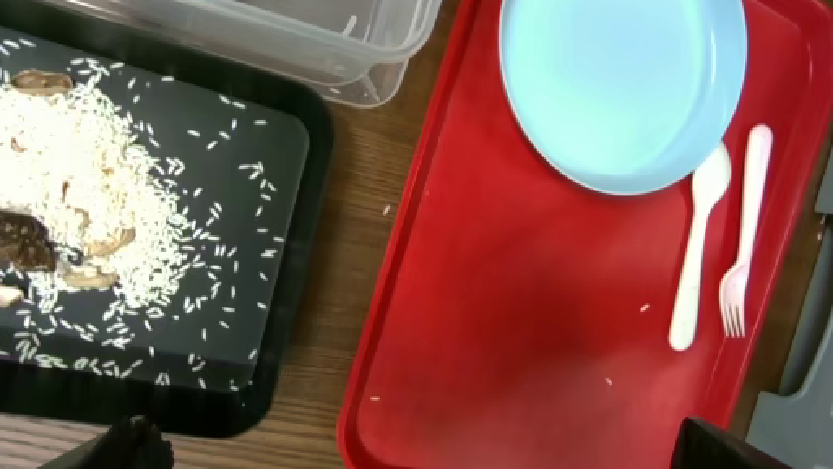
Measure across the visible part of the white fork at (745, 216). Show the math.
Physical size ≈ 15.9 cm
Endpoints: (728, 336), (759, 126)
Apparent size = sqrt((759 - 728)^2 + (336 - 126)^2) = 212 px
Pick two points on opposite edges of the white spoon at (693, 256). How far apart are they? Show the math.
Physical size ≈ 14.9 cm
Endpoints: (673, 347), (718, 146)
Apparent size = sqrt((718 - 673)^2 + (347 - 146)^2) = 206 px
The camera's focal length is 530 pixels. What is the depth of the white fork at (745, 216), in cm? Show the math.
Distance = focal length * physical size / apparent size = 530 * 15.9 / 212 = 39.8 cm
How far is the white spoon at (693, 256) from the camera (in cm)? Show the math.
Distance = focal length * physical size / apparent size = 530 * 14.9 / 206 = 38.3 cm
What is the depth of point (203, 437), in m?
0.28
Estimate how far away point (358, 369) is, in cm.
32.0
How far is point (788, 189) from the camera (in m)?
0.40
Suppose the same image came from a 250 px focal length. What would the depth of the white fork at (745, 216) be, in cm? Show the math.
Distance = focal length * physical size / apparent size = 250 * 15.9 / 212 = 18.8 cm
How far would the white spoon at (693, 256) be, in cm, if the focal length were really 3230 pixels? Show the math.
Distance = focal length * physical size / apparent size = 3230 * 14.9 / 206 = 233.6 cm
